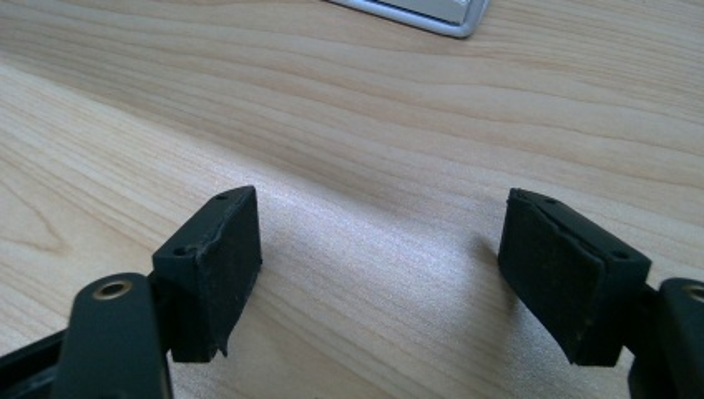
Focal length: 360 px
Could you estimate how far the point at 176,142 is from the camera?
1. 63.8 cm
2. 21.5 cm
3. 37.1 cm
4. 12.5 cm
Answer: 4. 12.5 cm
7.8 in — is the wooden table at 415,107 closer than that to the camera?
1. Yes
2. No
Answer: 1. Yes
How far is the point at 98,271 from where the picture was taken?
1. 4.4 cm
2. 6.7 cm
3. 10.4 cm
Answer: 3. 10.4 cm
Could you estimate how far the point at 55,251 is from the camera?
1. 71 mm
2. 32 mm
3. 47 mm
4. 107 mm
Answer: 4. 107 mm
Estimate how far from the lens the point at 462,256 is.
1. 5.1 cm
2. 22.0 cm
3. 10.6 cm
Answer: 3. 10.6 cm
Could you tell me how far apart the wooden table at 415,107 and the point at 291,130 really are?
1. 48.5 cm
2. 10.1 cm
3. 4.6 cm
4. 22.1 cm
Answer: 3. 4.6 cm
